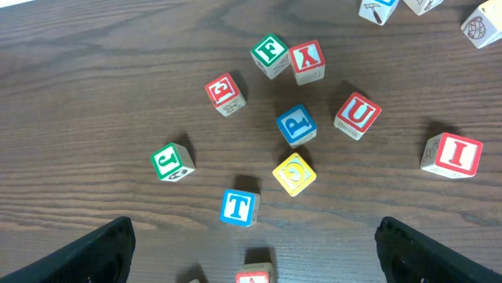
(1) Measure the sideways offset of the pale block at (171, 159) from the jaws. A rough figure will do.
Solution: 3 inches left
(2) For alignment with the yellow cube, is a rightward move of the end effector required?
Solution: yes
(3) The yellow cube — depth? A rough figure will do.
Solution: approximately 9 inches
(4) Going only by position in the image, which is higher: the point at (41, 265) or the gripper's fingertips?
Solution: the gripper's fingertips
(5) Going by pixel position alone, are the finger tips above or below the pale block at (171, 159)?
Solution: below
